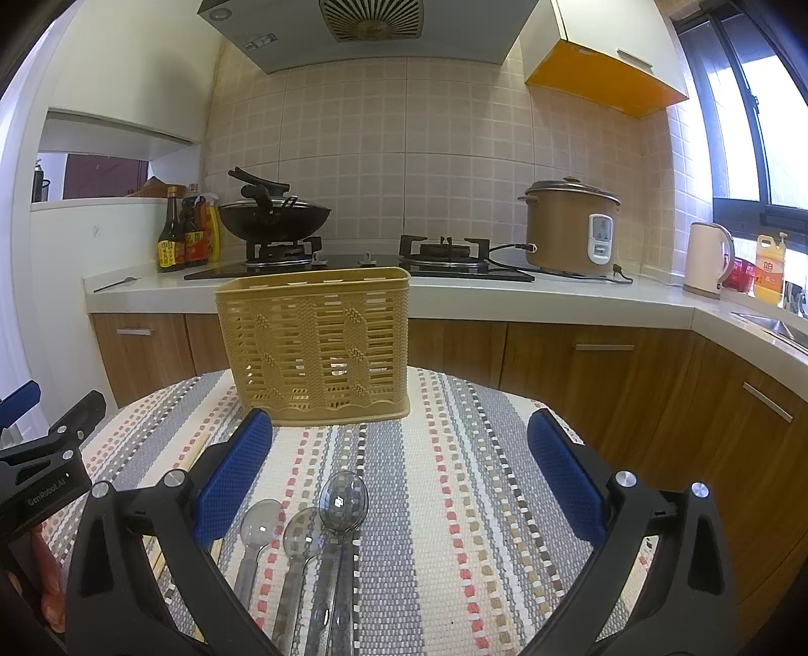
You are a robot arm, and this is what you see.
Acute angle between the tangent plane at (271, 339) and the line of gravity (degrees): 2°
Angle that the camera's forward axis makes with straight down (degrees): 70°
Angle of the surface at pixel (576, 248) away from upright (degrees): 0°
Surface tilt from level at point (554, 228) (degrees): 89°
